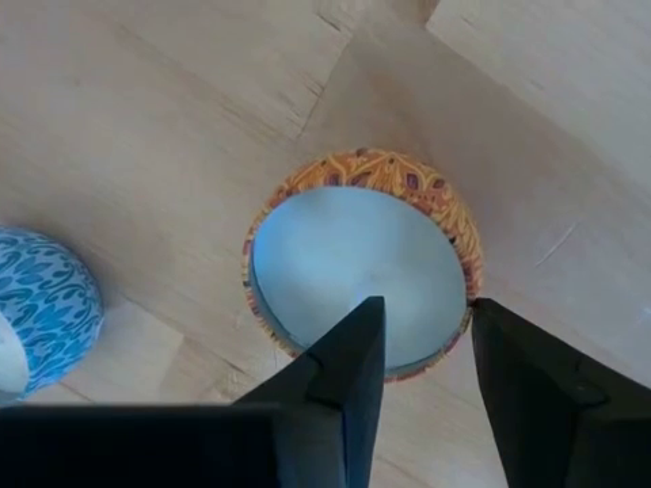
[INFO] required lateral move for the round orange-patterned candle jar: Left
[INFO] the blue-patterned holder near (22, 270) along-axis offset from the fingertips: 3 centimeters
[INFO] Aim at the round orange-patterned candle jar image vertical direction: Up
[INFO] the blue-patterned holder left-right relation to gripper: Left
